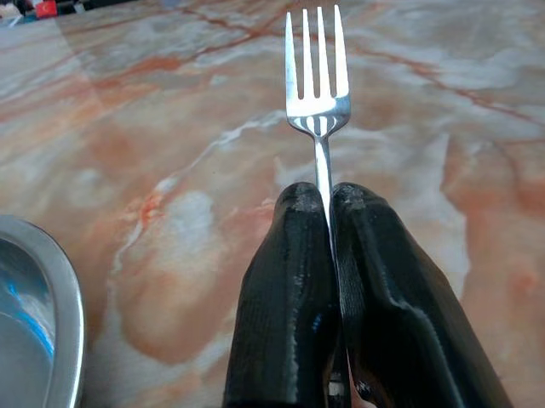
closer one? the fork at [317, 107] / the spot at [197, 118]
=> the fork at [317, 107]
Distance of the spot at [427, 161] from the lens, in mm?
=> 203 millimetres
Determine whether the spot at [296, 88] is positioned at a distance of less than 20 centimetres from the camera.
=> yes
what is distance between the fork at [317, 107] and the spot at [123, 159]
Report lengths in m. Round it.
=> 0.17 metres
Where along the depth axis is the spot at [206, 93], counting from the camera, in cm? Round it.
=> 31 centimetres
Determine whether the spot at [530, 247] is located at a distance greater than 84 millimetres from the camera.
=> yes
